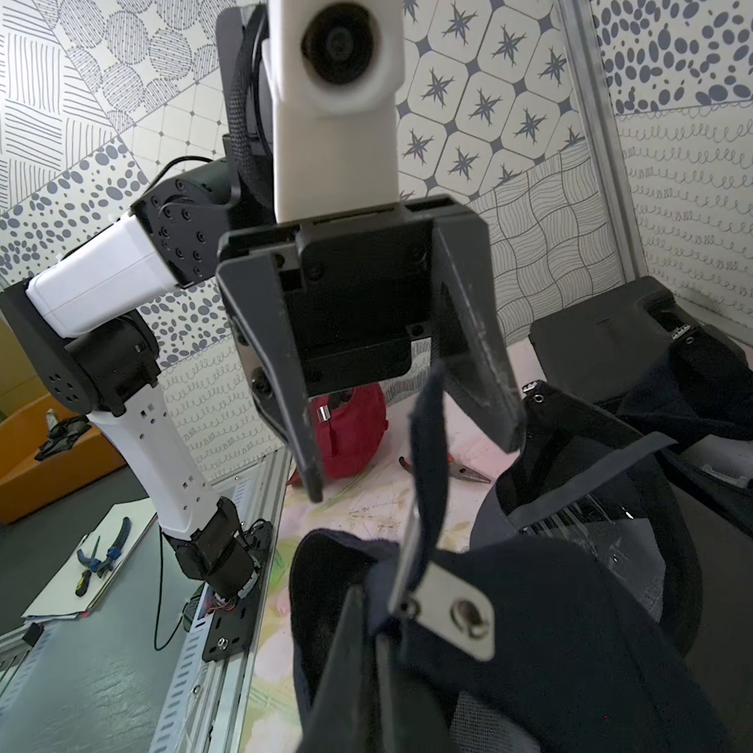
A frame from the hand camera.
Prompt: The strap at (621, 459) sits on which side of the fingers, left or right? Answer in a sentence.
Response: To reach the strap at (621, 459), the hand has to go right.

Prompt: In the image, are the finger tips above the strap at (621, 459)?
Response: No.

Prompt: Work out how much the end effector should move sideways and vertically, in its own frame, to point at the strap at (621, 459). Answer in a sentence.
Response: The in-plane displacement from the gripper axis to the strap at (621, 459) amounts to 18.4 cm right and 10.5 cm down.

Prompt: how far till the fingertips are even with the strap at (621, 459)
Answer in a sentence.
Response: Ignoring sideways offset, the strap at (621, 459) is ahead of the fingertips along the gripper's axis by 18.7 cm.

